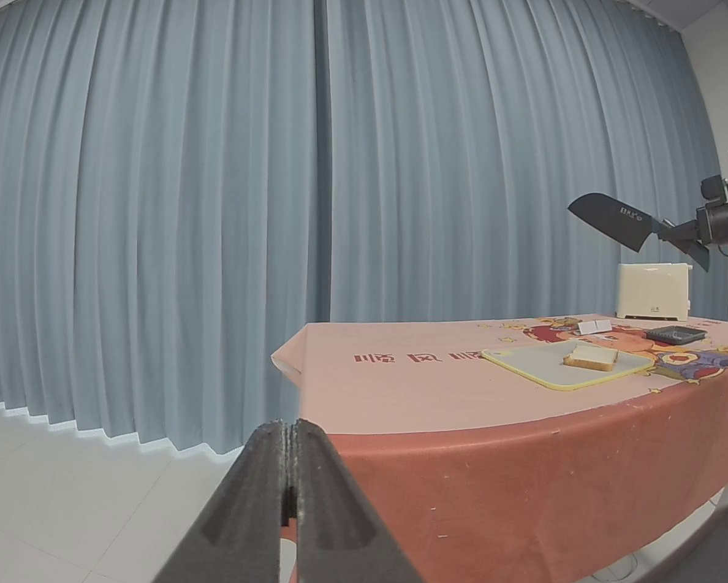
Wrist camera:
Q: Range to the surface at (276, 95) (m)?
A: 1.212
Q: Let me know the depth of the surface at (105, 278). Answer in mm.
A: 1158
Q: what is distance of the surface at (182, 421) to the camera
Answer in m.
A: 1.300
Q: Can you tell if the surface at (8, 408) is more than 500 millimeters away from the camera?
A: yep
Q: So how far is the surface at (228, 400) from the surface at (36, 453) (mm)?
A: 1017
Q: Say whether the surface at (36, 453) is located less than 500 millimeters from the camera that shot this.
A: nope
